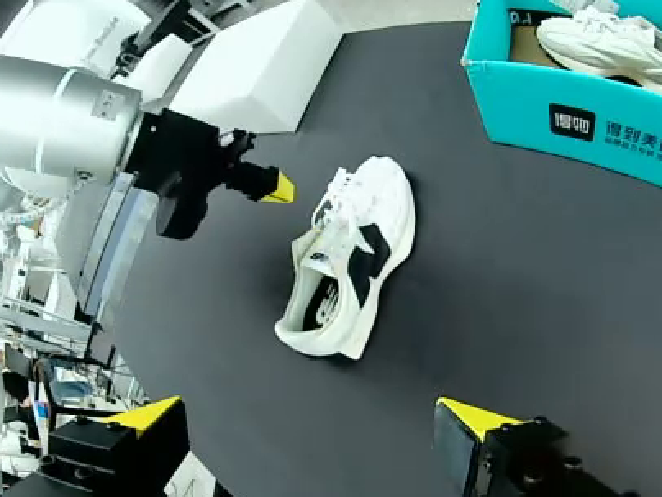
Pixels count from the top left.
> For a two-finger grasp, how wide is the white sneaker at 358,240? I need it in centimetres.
I'd say 12.0 centimetres.
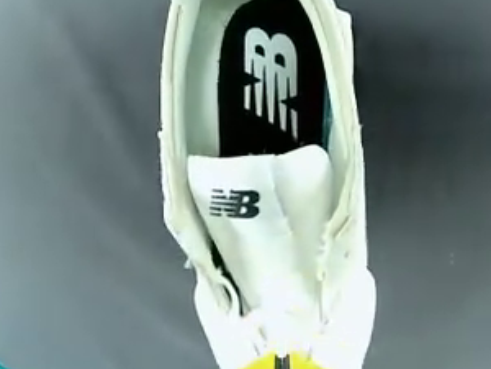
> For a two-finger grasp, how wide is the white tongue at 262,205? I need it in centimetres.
I'd say 4.2 centimetres.
